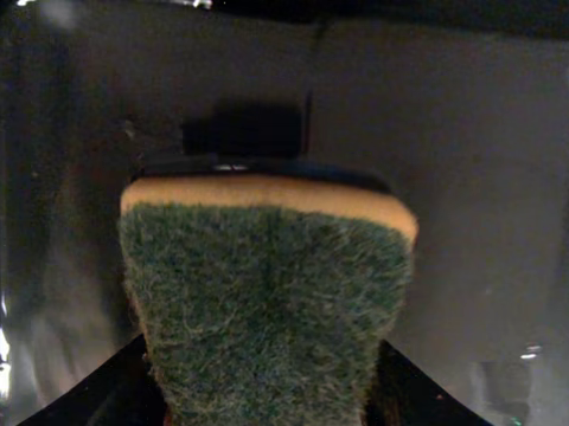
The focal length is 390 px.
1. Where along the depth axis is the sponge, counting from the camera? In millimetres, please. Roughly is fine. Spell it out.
seventy-three millimetres
